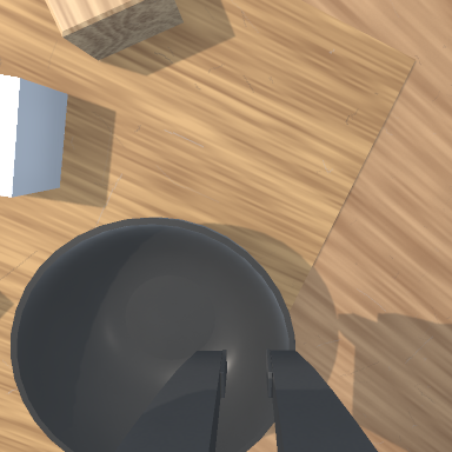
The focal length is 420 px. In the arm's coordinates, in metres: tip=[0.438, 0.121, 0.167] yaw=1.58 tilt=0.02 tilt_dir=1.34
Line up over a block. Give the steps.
Block: at (4, 133)
Spot straight below the gripper: (242, 275)
Offset right in the image ≈ -0.101 m
Offset up in the image ≈ 0.072 m
Image right, in the arm's axes = (cos(yaw), sin(yaw)) = (cos(1.58), sin(1.58)) = (-0.009, 1.000)
Image up, in the arm's axes = (-sin(yaw), cos(yaw)) = (-1.000, -0.009)
Move = offset right * image right + offset up * image up = -0.101 * (-0.009, 1.000) + 0.072 * (-1.000, -0.009) = (-0.071, -0.102) m
Goal = tip + move = (0.438, 0.121) + (-0.071, -0.102) = (0.367, 0.019) m
Length of the move = sqrt((-0.071)^2 + (-0.102)^2) = 0.124 m
Lined up before moving (within 0.02 m)? 0.124 >= 0.02, so no
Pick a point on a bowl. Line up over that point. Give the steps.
Bowl: at (143, 330)
Spot straight below the gripper: (242, 275)
Offset right in the image ≈ -0.057 m
Offset up in the image ≈ -0.036 m
Image right, in the arm's axes = (cos(yaw), sin(yaw)) = (cos(1.58), sin(1.58)) = (-0.009, 1.000)
Image up, in the arm's axes = (-sin(yaw), cos(yaw)) = (-1.000, -0.009)
Move = offset right * image right + offset up * image up = -0.057 * (-0.009, 1.000) + (-0.036) * (-1.000, -0.009) = (0.037, -0.057) m
Goal = tip + move = (0.438, 0.121) + (0.037, -0.057) = (0.475, 0.064) m
Length of the move = sqrt(0.037^2 + (-0.057)^2) = 0.068 m
Lined up before moving (within 0.02 m)? 0.068 >= 0.02, so no
